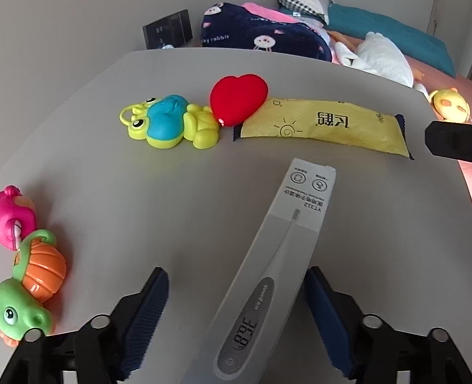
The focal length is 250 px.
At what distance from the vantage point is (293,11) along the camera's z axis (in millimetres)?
1358

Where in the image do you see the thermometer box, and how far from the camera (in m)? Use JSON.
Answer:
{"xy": [249, 322], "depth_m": 0.085}

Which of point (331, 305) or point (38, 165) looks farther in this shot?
point (38, 165)

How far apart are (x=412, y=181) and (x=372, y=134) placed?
51mm

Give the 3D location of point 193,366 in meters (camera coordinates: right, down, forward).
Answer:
(-0.016, 0.063, 0.074)

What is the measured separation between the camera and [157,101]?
181mm

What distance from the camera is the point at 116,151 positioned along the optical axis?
7.49 inches

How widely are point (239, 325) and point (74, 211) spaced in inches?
5.54

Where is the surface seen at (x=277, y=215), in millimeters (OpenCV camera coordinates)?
(19, 11, 115)

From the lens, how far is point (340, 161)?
17.5 cm

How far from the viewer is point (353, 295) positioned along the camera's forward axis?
0.370 ft

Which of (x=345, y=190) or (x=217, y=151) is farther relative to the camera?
(x=217, y=151)

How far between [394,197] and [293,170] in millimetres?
86

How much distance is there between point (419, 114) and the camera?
231mm

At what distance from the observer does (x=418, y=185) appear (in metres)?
0.160

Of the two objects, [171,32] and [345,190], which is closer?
[345,190]

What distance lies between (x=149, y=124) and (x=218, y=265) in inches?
4.41

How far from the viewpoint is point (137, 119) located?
0.172m
